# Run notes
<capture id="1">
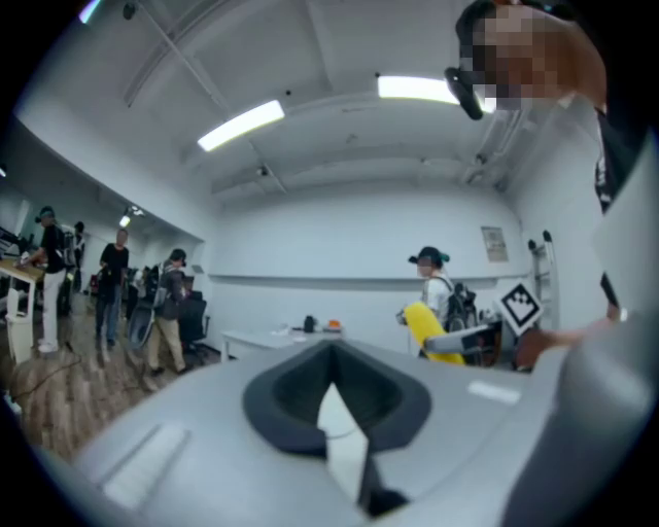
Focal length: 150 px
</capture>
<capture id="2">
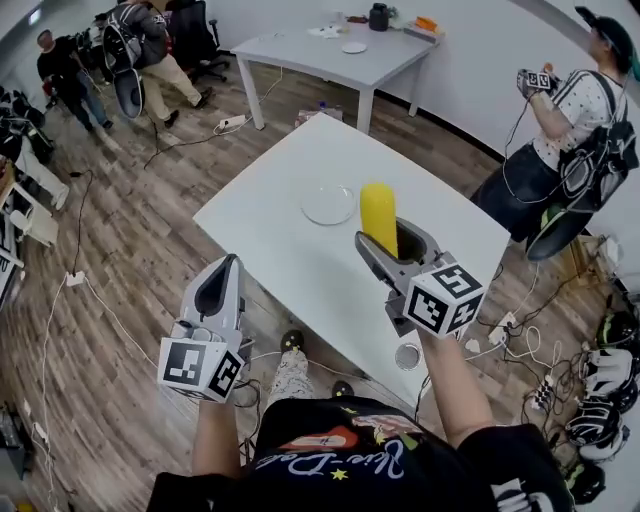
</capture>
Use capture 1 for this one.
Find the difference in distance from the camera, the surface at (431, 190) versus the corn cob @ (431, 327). approximately 6.0 feet
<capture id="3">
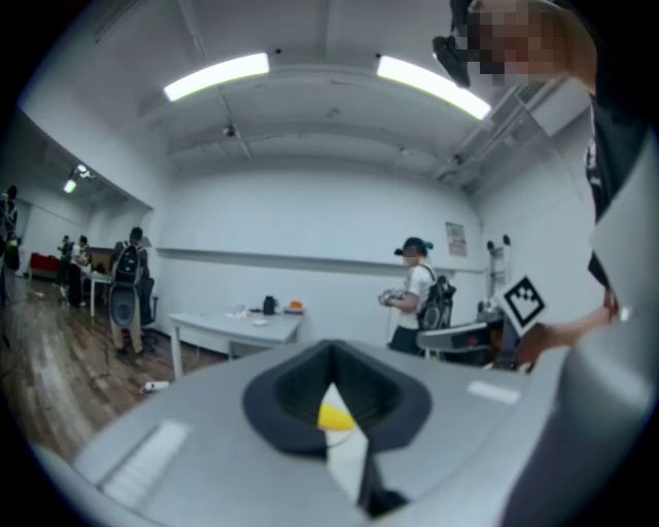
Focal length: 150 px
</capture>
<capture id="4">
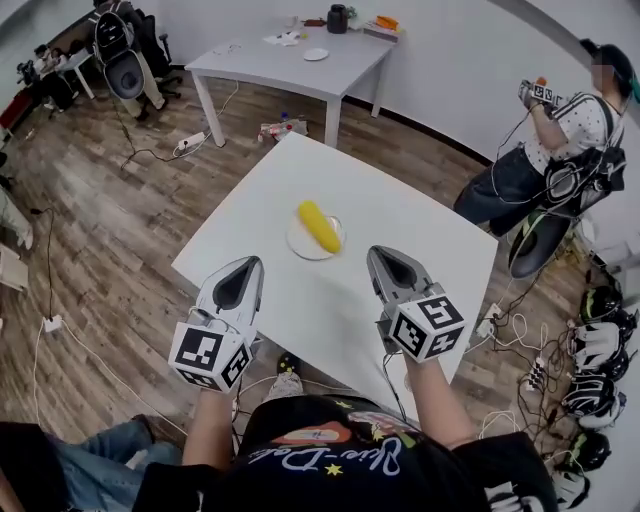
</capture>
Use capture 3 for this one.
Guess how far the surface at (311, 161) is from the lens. approximately 7.0 feet
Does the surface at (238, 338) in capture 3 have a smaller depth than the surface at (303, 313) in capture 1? yep
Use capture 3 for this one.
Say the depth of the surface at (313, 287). approximately 6.3 feet
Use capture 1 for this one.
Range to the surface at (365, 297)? approximately 6.4 feet
